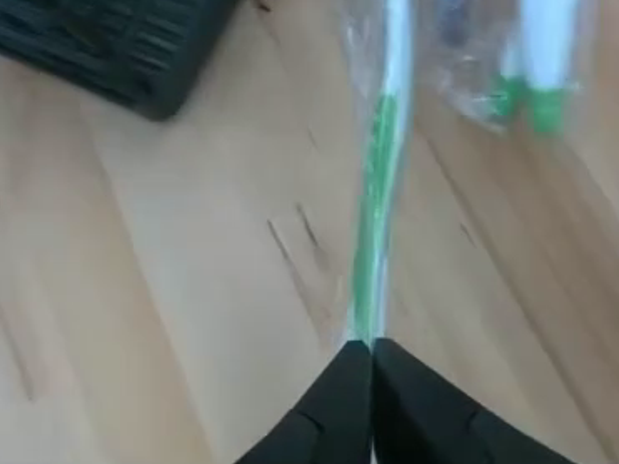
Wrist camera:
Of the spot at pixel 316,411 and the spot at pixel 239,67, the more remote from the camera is the spot at pixel 239,67.
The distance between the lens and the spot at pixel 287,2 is 7 inches.
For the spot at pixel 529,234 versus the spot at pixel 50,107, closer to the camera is the spot at pixel 529,234.
